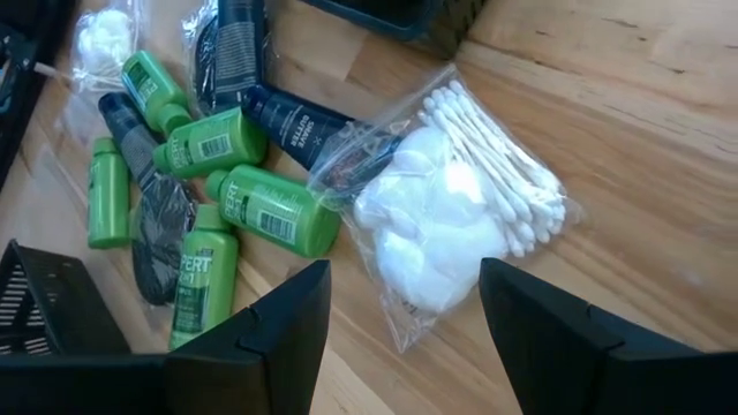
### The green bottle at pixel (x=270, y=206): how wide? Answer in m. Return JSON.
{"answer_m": 0.035}

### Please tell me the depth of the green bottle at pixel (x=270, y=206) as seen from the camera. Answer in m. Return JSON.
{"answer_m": 0.208}

